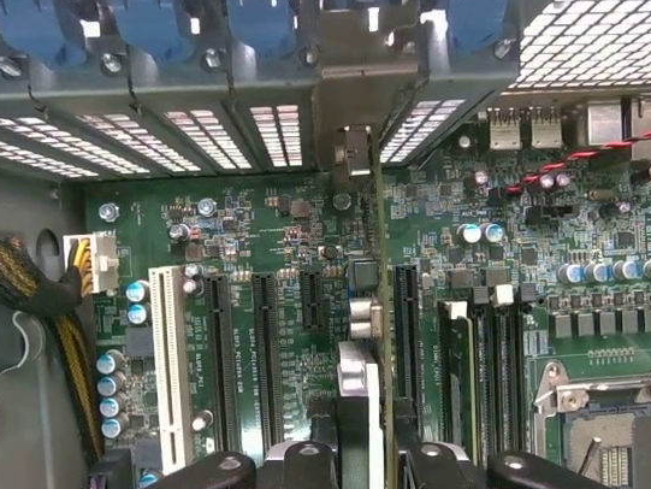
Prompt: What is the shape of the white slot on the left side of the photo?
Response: The white slot is a long, narrow rectangle.

Prompt: How do the spot at column 39, row 143 and the spot at column 214, row 470 compare, which is closer to the camera?
Response: The nearer one is the spot at column 214, row 470.

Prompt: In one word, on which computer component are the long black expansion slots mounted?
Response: Motherboard

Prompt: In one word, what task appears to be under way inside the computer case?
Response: Assembly

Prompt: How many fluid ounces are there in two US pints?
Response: There are 32 US fluid ounces in two US pints.

Prompt: Can you see whether the spot at column 72, row 277 or the green motherboard at column 279, row 222 is farther from the camera?
Response: That would be the green motherboard at column 279, row 222.

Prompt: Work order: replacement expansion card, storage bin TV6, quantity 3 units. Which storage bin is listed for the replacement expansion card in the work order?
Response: Storage bin TV6

